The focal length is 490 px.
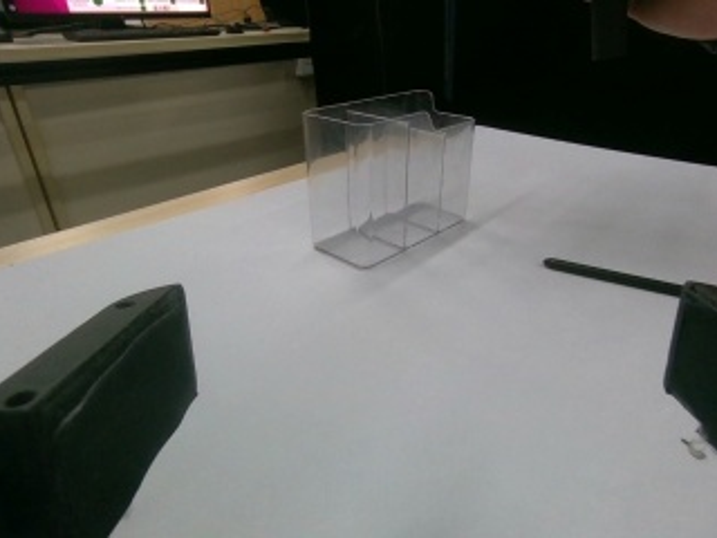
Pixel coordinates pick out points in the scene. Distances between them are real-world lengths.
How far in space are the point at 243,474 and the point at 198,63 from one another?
1.183 meters

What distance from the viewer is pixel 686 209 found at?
422 millimetres

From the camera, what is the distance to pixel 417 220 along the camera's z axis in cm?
36.5

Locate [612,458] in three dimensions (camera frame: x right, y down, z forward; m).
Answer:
(0.106, 0.079, 0.196)

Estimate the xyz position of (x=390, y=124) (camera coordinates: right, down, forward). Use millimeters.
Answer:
(21, -91, 307)

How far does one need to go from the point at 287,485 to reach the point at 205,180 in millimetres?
1619

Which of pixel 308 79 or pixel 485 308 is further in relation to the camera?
pixel 308 79

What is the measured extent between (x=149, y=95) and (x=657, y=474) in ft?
5.223

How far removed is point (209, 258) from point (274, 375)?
0.482 ft

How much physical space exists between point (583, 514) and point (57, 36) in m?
1.775

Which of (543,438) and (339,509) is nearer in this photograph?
(339,509)

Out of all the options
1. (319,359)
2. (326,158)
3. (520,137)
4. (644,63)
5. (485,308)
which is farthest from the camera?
(644,63)

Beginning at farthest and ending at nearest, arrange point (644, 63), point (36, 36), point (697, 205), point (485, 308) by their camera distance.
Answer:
1. point (36, 36)
2. point (644, 63)
3. point (697, 205)
4. point (485, 308)

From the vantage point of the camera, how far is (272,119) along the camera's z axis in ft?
5.885

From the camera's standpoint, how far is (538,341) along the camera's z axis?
0.870 ft

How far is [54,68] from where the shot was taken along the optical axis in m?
0.925

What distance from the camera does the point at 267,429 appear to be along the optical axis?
0.217 metres

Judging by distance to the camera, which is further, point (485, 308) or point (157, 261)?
point (157, 261)

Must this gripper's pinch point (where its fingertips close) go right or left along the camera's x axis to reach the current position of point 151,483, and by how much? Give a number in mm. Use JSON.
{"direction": "left", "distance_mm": 96}

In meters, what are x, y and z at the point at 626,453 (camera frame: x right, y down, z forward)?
(0.113, 0.078, 0.198)

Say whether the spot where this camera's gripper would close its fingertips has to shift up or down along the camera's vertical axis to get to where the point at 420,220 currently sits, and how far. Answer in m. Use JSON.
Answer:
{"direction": "up", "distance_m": 0.044}

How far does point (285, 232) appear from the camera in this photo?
1.312 ft

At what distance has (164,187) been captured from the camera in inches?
62.66

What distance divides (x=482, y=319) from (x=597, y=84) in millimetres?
855

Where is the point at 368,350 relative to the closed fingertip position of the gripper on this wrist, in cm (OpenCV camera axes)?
(-0.9, 3.7, 15.1)

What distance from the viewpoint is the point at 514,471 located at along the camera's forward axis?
0.192 meters

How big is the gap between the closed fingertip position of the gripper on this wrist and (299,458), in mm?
120
